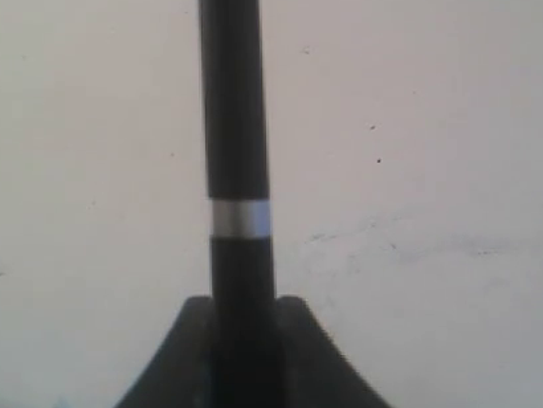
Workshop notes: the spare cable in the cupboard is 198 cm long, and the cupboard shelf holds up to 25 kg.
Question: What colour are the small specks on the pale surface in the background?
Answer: Dark, nearly black

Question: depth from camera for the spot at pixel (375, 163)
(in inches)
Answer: 13.2

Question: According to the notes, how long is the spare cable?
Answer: 198 cm

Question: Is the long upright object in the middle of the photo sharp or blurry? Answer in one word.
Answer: Blurry

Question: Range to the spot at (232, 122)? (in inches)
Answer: 4.0

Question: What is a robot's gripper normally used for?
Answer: Grasping and holding things

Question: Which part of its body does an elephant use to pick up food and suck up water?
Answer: Its trunk

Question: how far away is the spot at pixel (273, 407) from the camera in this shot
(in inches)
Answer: 4.0

